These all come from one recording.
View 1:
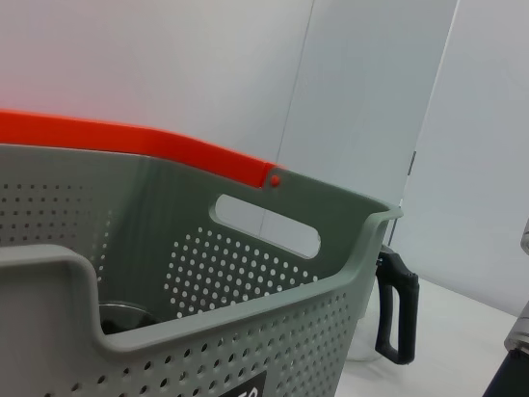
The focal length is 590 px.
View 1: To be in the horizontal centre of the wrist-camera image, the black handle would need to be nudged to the left.
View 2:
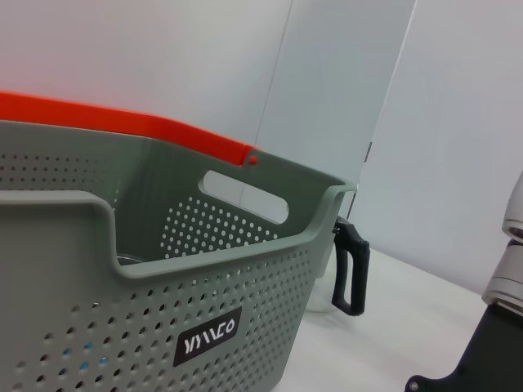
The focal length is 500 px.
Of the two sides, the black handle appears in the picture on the right.
